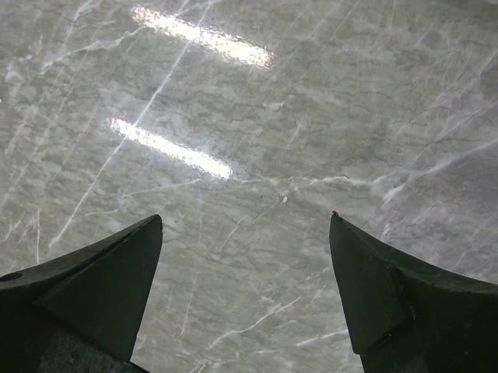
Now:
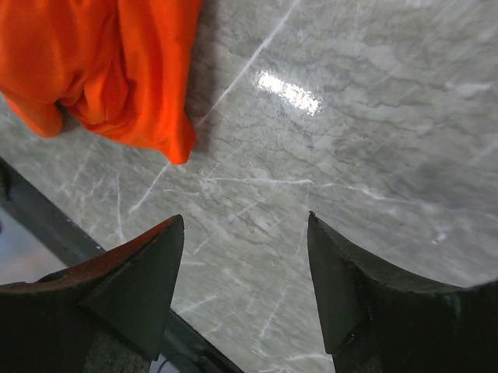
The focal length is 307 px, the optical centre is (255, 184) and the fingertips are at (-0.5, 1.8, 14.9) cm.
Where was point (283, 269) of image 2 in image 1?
[191, 258]
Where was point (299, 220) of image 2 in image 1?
[196, 212]
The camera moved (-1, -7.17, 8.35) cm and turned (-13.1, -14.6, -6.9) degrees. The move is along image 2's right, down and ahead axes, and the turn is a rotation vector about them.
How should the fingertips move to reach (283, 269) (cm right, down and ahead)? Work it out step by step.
Match in image 1: (191, 258)
Lens distortion: small
Without the rotation = (191, 258) rotated by (13.1, 14.6, 6.9) degrees = (267, 182)
Disparity in y = 182 - 269 = -87 px
Pixels from centre = 182 - 184 = -2 px
Depth = (focal length · move down - pixels from centre · move ahead) / disparity = (307 · (-7.17) - (-2) · 8.35) / (-87) = (-2201.19 - (-16.7)) / (-87) = -2184.49 / (-87) = 25.1 cm
Right of the camera = (x - centre x) · depth / focal length = (283 - 255) · 25.1 / 307 = 2.3 cm
Down from the camera = (y - centre y) · depth / focal length = (269 - 184) · 25.1 / 307 = 6.9 cm
From the fingertips = (right, down, depth) - fingertips = (2.3, 6.9, 25.1) - (-0.5, 1.8, 14.9) = (2.8, 5.1, 10.2) cm
Between the fingers? no
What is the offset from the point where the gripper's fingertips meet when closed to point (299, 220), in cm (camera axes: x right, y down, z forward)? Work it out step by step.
Match in image 1: (196, 212)
Lens distortion: small
Without the rotation = (196, 212) rotated by (13.1, 14.6, 6.9) degrees = (276, 139)
Disparity in y = 139 - 220 = -81 px
Pixels from centre = 139 - 184 = -45 px
Depth = (focal length · move down - pixels from centre · move ahead) / disparity = (307 · (-7.17) - (-45) · 8.35) / (-81) = (-2201.19 - (-375.75)) / (-81) = -1825.44 / (-81) = 22.5 cm
Right of the camera = (x - centre x) · depth / focal length = (299 - 255) · 22.5 / 307 = 3.2 cm
Down from the camera = (y - centre y) · depth / focal length = (220 - 184) · 22.5 / 307 = 2.6 cm
From the fingertips = (right, down, depth) - fingertips = (3.2, 2.6, 22.5) - (-0.5, 1.8, 14.9) = (3.7, 0.8, 7.6) cm
Between the fingers? no
